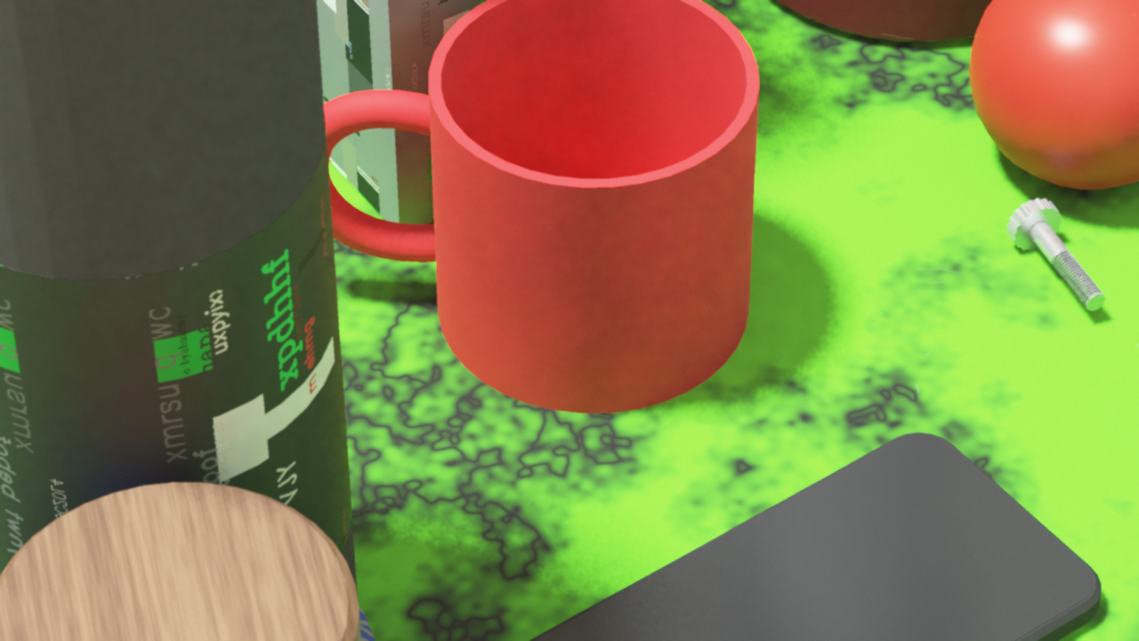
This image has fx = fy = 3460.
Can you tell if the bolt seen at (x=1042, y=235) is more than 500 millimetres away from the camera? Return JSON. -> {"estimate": true}
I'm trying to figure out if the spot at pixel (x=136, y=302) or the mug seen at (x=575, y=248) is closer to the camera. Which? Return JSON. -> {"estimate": "spot at pixel (x=136, y=302)"}
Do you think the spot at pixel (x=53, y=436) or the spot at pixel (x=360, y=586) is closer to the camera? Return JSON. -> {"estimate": "spot at pixel (x=53, y=436)"}
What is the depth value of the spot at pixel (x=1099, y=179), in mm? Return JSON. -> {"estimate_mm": 917}
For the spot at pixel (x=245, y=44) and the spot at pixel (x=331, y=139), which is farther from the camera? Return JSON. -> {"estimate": "spot at pixel (x=331, y=139)"}
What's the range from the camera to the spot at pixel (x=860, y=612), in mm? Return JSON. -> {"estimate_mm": 819}
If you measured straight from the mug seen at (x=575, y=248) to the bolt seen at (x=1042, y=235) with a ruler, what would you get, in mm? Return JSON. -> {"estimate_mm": 143}
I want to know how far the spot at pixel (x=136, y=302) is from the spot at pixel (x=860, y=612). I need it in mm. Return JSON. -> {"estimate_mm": 213}
